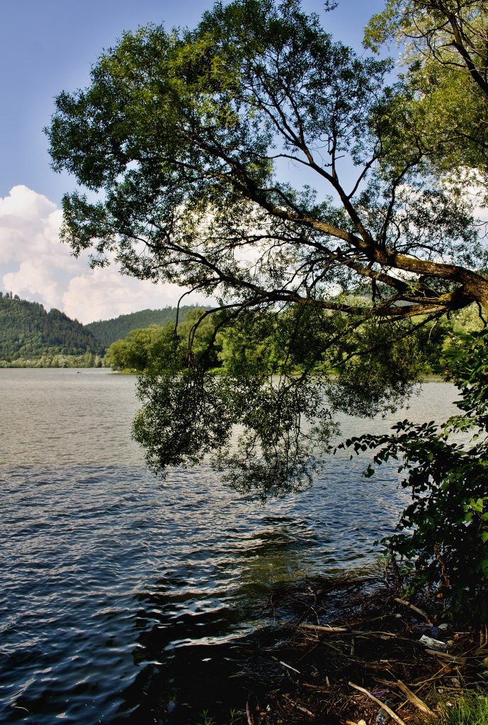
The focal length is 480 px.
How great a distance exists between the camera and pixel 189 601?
392 inches

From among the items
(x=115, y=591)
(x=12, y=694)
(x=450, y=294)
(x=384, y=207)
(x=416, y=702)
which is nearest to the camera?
(x=416, y=702)

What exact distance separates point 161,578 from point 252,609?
268 cm

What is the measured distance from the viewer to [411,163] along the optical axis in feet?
33.5

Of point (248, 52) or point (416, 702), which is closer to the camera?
point (416, 702)

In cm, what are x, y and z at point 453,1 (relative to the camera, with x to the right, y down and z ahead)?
(394, -680, 905)

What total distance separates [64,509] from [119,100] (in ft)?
42.1

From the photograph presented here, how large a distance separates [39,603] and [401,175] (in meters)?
11.7

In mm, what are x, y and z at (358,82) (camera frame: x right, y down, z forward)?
(2666, -6549, 11250)

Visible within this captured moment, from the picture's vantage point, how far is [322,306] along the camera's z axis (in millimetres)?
10211

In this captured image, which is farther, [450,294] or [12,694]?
[450,294]

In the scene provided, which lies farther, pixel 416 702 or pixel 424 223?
pixel 424 223

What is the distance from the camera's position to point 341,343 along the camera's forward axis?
1061 centimetres

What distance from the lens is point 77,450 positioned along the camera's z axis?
27844 millimetres

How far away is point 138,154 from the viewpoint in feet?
34.9

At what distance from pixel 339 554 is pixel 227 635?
14.8 feet

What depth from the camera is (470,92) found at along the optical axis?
11.6 metres

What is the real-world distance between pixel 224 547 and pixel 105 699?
6106 mm

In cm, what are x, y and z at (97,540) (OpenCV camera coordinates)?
(-417, 506, 1367)

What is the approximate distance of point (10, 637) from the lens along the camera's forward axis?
886 centimetres

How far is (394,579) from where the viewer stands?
9.56 metres

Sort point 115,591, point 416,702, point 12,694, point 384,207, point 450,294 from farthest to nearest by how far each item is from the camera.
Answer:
point 384,207 > point 115,591 > point 450,294 > point 12,694 > point 416,702

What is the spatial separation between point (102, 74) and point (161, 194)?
3121 millimetres
